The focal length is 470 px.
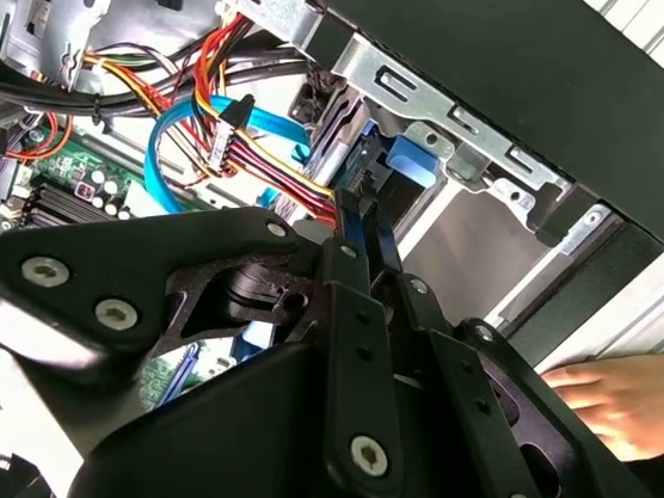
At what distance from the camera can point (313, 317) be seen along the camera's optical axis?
97 millimetres

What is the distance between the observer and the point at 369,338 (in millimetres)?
87

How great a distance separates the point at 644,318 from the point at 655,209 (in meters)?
0.29

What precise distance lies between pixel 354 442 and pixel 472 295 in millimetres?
175

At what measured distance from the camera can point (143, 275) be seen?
0.254ft

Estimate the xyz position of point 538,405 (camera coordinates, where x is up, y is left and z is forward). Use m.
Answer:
(-0.034, -0.045, 0.103)

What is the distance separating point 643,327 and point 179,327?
16.13 inches

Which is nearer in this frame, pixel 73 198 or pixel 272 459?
pixel 272 459

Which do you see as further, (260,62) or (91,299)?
(260,62)

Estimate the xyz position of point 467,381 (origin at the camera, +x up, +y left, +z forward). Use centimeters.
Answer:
(-2.5, -2.6, 9.0)

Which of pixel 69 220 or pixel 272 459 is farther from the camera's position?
pixel 69 220

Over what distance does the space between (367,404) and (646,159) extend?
4.77 inches

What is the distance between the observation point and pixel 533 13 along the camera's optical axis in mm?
121

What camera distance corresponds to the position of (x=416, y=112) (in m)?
0.14

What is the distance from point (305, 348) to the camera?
8.9cm

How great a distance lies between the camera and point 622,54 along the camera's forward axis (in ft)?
0.41

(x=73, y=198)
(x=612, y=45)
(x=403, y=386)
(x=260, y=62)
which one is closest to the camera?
(x=403, y=386)

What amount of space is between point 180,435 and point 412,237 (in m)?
0.12

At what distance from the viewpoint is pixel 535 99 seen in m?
0.13

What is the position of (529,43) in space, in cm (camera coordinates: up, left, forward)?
(5.4, -5.2, 12.4)

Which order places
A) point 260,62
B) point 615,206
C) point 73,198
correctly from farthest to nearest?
point 73,198, point 260,62, point 615,206

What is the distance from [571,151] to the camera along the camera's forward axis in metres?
0.14

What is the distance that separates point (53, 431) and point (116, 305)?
1.9 cm
